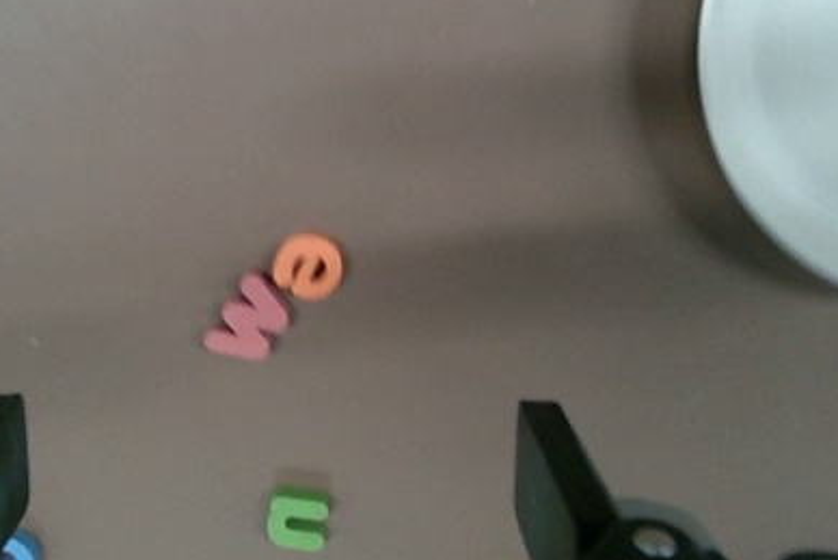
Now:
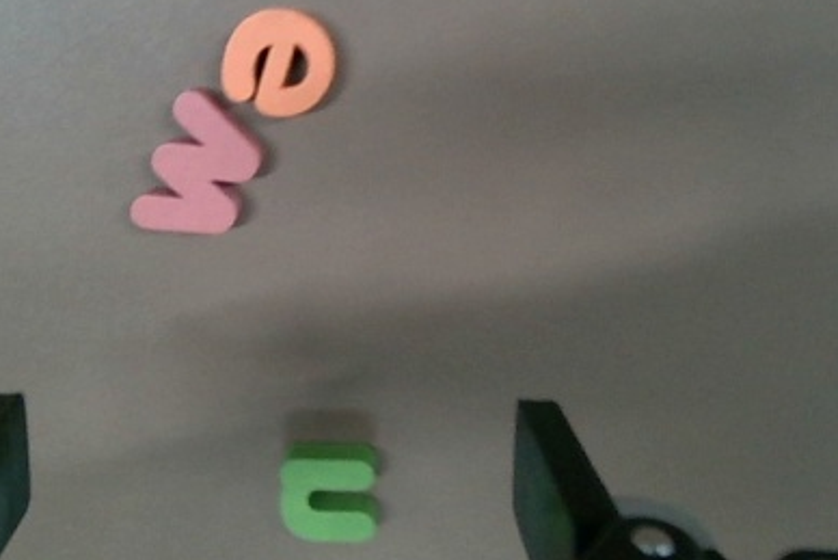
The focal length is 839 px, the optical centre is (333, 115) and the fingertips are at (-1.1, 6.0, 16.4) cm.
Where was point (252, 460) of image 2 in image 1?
[250, 494]
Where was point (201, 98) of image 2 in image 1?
[258, 278]
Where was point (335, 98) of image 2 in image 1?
[340, 288]
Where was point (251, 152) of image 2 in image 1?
[284, 313]
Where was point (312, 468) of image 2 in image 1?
[289, 503]
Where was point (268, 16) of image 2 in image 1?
[305, 236]
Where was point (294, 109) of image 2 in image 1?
[316, 295]
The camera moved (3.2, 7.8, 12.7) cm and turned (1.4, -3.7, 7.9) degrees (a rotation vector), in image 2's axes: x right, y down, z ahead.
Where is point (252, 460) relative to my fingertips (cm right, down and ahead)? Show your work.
Same point in image 1: (250, 494)
Lens distortion: small
Without the rotation = (250, 494) rotated by (-1.4, 3.7, -7.9) degrees = (358, 522)
Parallax in x = 358 − 252 = 106 px
Pixels from centre = 358 − 333 = 25 px
Depth = (focal length × move right − pixels from centre × move ahead) / parallax = (839 × 3.2 − 25 × 12.7) / 106 = (2684.8 − 317.5) / 106 = 2367.3 / 106 = 22.3 cm
Right of the camera = (x − centre x) × depth / focal length = (252 − 333) × 22.3 / 839 = -2.2 cm
Down from the camera = (y − centre y) × depth / focal length = (460 − 115) × 22.3 / 839 = 9.2 cm
Offset = (right, down, depth) − fingertips = (-2.2, 9.2, 22.3) − (-1.1, 6.0, 16.4) = (-1.1, 3.2, 5.9) cm
Between the fingers? no
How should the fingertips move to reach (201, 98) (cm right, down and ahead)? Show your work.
Same point in image 1: (258, 278)
Lens distortion: small
Without the rotation = (258, 278) rotated by (-1.4, 3.7, -7.9) degrees = (337, 304)
Parallax in y = 304 − 98 = 206 px
Pixels from centre = 304 − 115 = 189 px
Depth = (focal length × move down − pixels from centre × move ahead) / parallax = (839 × 7.8 − 189 × 12.7) / 206 = (6544.2 − 2400.3) / 206 = 4143.9 / 206 = 20.1 cm
Right of the camera = (x − centre x) × depth / focal length = (201 − 333) × 20.1 / 839 = -3.2 cm
Down from the camera = (y − centre y) × depth / focal length = (98 − 115) × 20.1 / 839 = -0.4 cm
Offset = (right, down, depth) − fingertips = (-3.2, -0.4, 20.1) − (-1.1, 6.0, 16.4) = (-2.1, -6.4, 3.7) cm
Between the fingers? no
